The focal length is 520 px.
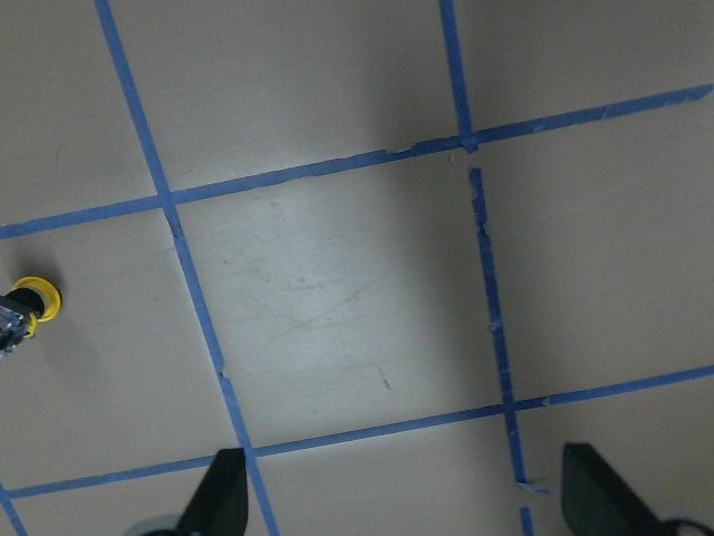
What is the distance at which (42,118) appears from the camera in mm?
388

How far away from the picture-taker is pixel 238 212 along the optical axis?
411 mm

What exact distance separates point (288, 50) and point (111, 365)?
302 millimetres

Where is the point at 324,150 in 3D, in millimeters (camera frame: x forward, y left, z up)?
(397, 28, 92)

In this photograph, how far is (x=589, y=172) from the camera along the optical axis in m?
0.403

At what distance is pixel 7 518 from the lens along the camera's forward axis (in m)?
0.497

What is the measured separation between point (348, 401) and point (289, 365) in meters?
0.062

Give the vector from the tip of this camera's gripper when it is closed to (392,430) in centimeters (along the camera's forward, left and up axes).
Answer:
(31.1, -1.7, -8.9)

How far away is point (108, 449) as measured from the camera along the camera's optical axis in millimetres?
475

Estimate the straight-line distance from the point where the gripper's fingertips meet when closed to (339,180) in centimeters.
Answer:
27.6

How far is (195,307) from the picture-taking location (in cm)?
43.5

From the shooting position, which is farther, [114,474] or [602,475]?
[114,474]

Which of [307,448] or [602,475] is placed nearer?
[602,475]

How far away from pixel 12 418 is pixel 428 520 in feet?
1.303

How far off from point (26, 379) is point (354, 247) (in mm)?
312

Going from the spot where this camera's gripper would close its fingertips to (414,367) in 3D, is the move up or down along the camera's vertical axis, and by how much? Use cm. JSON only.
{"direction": "down", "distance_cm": 2.8}

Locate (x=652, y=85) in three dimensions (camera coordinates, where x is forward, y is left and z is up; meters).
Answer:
(0.384, -0.217, 0.137)

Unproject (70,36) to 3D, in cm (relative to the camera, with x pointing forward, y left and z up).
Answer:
(37.1, 20.8, 16.8)

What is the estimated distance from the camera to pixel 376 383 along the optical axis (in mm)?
457

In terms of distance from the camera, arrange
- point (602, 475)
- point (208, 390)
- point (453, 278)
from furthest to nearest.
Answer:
point (208, 390) → point (453, 278) → point (602, 475)

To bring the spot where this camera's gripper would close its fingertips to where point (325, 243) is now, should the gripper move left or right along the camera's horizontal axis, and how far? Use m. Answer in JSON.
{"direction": "left", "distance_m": 0.041}

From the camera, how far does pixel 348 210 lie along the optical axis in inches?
16.17

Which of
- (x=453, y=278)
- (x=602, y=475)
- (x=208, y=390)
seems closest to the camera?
(x=602, y=475)

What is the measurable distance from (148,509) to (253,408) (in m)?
0.154

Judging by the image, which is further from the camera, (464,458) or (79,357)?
(464,458)

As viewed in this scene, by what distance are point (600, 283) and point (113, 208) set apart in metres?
0.400

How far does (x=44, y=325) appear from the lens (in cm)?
43.8
